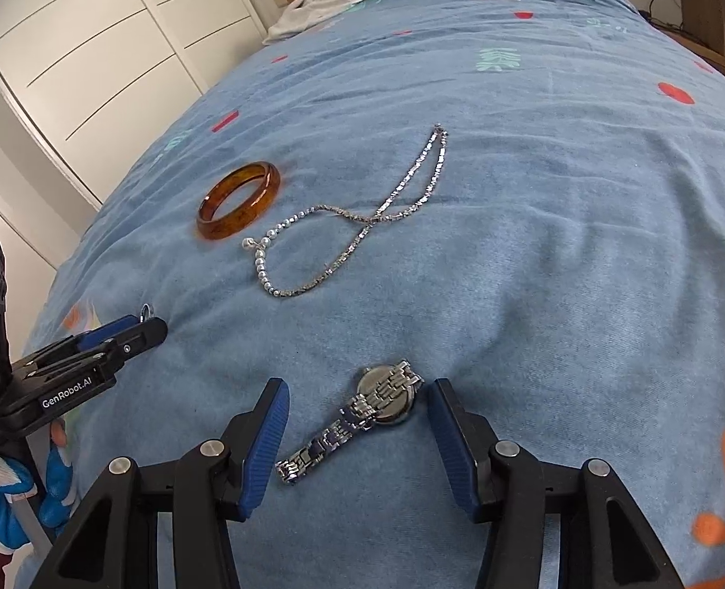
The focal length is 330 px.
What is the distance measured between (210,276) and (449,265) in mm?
145

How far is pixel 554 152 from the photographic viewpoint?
151mm

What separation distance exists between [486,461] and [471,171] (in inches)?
5.76

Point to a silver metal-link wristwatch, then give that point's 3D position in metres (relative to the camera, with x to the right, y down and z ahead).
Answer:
[366, 415], at (0.002, 0.044, 0.113)

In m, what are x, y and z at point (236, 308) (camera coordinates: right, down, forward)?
(-0.069, 0.007, 0.168)

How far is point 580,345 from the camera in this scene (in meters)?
0.097

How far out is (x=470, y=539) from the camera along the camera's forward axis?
0.075 metres

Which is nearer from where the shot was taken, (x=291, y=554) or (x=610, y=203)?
(x=291, y=554)

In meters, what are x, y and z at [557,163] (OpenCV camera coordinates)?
(0.108, -0.073, 0.146)

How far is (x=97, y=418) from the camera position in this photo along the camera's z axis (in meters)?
0.174

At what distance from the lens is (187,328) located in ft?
0.583

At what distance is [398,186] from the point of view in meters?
0.173

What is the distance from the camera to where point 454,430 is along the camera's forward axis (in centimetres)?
8.3

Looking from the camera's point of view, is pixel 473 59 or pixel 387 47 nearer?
pixel 473 59

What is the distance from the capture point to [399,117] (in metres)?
0.218

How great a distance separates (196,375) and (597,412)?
18.4 cm

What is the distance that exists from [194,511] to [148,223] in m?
0.317

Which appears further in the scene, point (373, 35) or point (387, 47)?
point (373, 35)
